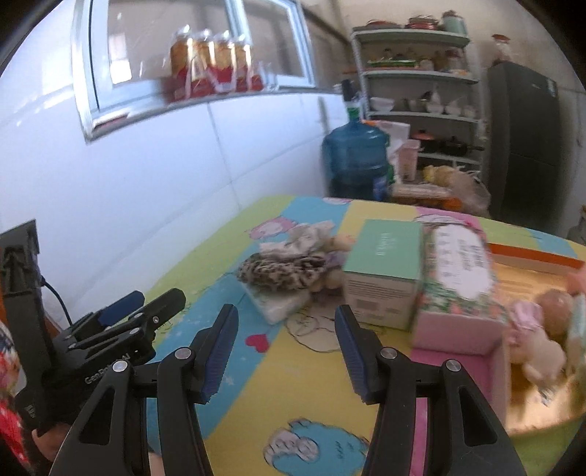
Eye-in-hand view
Q: Guess how far the green box @ column 385, row 267 is from the lens.
A: 0.167 meters.
Q: How far is the leopard scrunchie @ column 282, row 273 away from the spot at pixel column 185, row 155?
A: 0.308 meters.
Q: Compute the norm of the vector from the white pack @ column 280, row 304 to the green box @ column 385, row 267.
A: 0.107 meters.
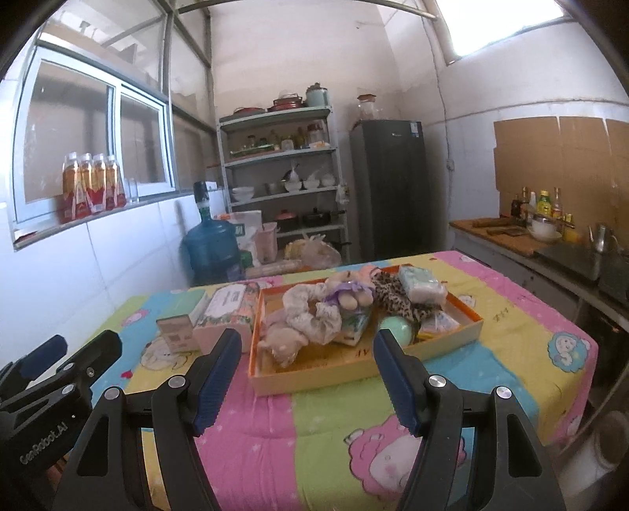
Q: Guess how far the spot at pixel column 305, row 357 is from the lens.
A: 0.297 meters.
Q: How far is the shallow orange-rimmed tray @ column 366, row 370 away from the small plush doll @ column 348, row 295?
A: 0.099 meters.
Q: Compute the norm of the vector from the wrapped tissue pack @ column 421, row 287 to the cream scrunchie @ column 315, row 315.
A: 0.144 meters.
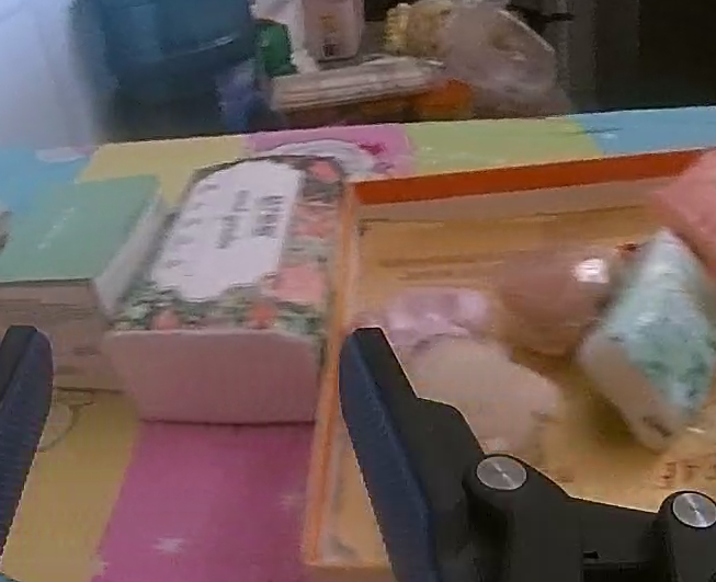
Q: Guess how far the tissue pack @ column 226, row 293 is from the lens.
A: 0.256 meters.
Q: How far is the tissue pack @ column 226, row 293 away from the plush @ column 478, row 390?
A: 0.101 meters.
Q: Compute the norm of the vector from the spot at pixel column 106, row 201 to the spot at pixel column 415, row 303.
A: 0.153 meters.
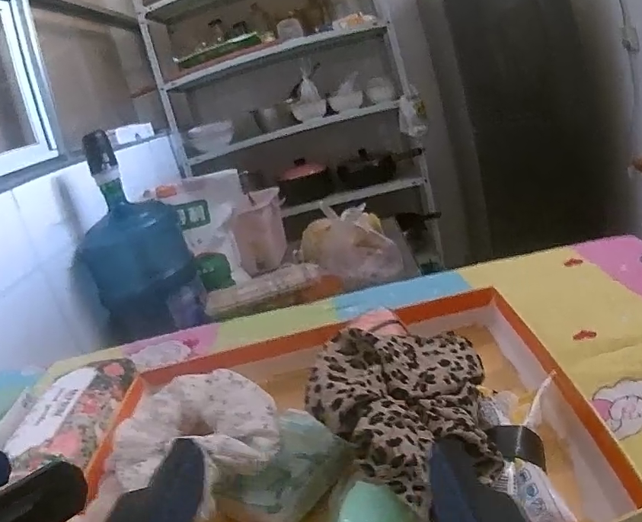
Q: Guess how far the shallow orange-edged cardboard tray @ column 628, row 475 is from the lens.
A: 0.155 meters.
Q: How far is the shallow orange-edged cardboard tray @ column 628, row 475 away from the spot at pixel column 637, row 206?
A: 1.984 meters.
Q: Compute the norm of the vector from the spot at pixel column 351, row 312 to the spot at pixel column 248, row 427.
A: 0.239 meters.
